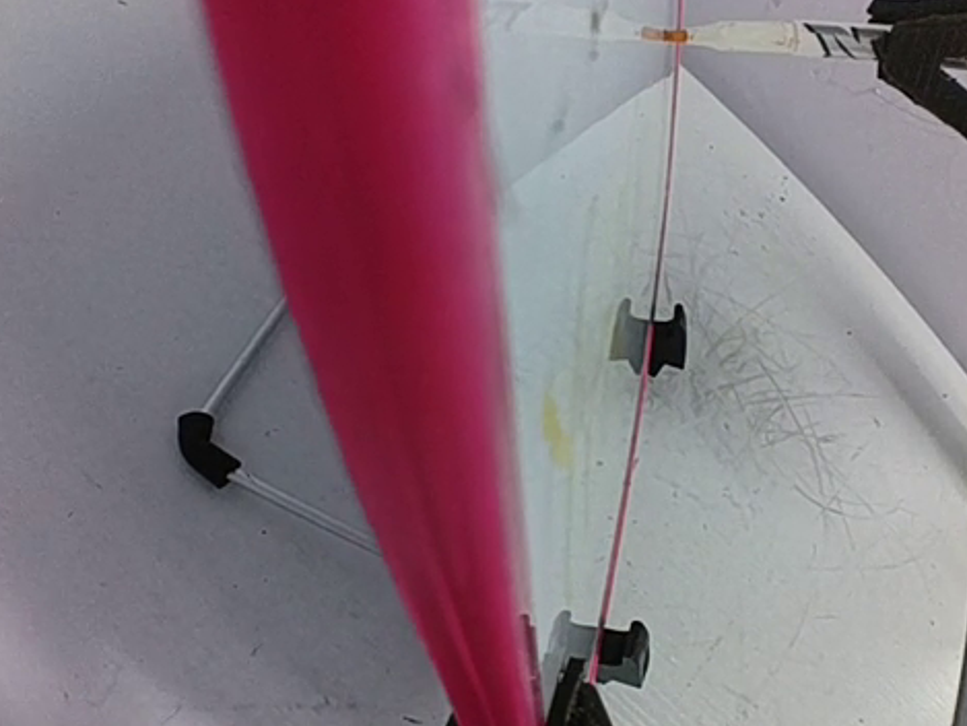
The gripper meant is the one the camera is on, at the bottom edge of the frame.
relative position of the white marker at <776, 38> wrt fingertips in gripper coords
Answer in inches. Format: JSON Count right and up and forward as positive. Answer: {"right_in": 2.6, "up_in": 3.5, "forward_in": 4.9}
